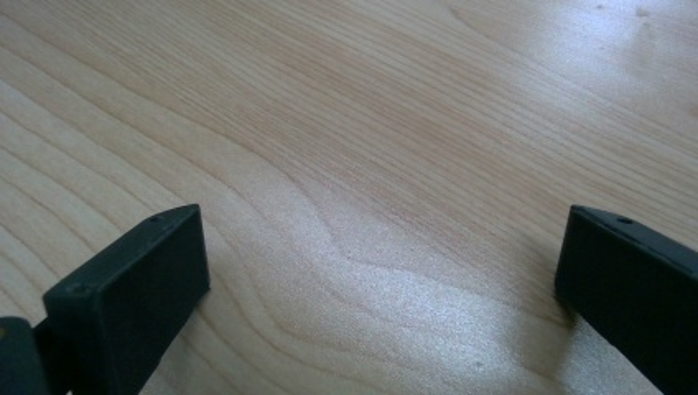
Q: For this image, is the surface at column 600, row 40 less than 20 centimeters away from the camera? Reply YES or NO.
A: YES
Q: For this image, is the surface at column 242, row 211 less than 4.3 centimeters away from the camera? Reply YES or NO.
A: NO
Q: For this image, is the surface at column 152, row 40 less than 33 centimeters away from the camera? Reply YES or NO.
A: YES
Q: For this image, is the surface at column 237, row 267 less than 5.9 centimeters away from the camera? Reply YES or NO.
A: NO
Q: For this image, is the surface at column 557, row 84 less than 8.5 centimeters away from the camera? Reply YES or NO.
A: NO
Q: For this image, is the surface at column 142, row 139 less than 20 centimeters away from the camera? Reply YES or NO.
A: YES
